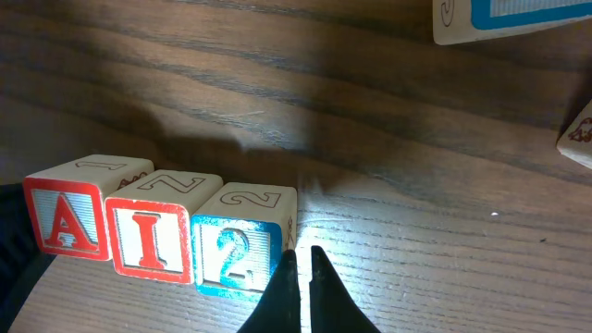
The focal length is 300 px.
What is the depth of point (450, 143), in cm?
10.4
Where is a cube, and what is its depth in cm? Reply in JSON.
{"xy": [243, 223], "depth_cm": 9.1}
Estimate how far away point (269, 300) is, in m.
0.064
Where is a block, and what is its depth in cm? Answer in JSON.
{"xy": [151, 207], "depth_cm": 9.4}
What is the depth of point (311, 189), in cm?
11.7
